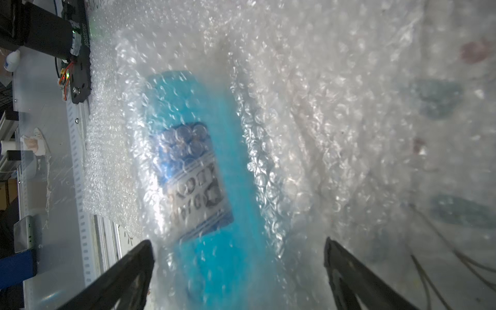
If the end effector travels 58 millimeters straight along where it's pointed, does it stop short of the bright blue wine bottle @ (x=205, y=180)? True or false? false
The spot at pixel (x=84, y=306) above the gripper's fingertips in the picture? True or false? false
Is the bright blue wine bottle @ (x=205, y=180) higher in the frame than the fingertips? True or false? true
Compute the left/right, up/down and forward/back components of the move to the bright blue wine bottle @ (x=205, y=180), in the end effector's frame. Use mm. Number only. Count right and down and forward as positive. -23, -22, 31
